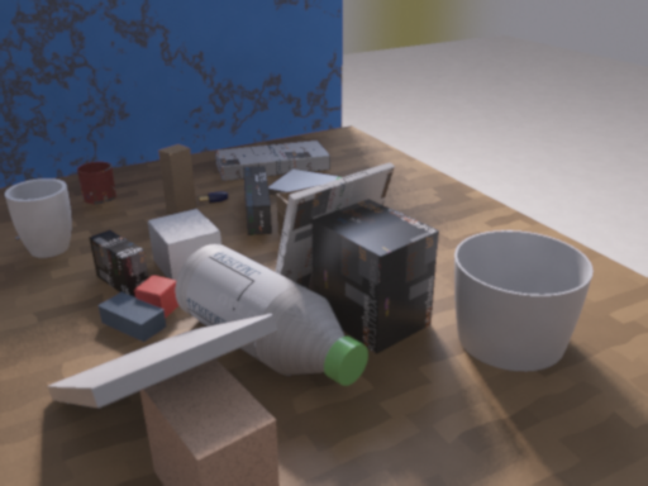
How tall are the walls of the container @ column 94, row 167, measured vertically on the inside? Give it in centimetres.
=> 3.1
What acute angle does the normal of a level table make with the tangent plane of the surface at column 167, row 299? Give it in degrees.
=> 1
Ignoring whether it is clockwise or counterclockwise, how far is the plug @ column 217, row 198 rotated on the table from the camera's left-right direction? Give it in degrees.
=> 17
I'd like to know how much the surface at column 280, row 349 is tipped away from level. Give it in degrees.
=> 81
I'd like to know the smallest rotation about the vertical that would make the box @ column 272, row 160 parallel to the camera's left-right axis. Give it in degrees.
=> 15
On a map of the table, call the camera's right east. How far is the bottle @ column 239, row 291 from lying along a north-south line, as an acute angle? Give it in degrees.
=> 46
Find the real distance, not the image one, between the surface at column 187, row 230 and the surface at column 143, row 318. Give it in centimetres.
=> 10.6
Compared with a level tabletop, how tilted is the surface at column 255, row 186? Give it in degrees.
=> 0
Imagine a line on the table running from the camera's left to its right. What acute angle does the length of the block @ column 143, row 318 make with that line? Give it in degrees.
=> 33
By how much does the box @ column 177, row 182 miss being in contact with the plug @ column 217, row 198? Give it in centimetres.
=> 0.9
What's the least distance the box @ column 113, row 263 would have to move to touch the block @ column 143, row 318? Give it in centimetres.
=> 1.4
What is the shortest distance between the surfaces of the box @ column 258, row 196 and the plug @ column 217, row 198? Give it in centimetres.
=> 1.9
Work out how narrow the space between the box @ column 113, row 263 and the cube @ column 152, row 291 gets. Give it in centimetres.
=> 1.7
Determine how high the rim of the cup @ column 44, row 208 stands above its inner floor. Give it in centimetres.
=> 5.9
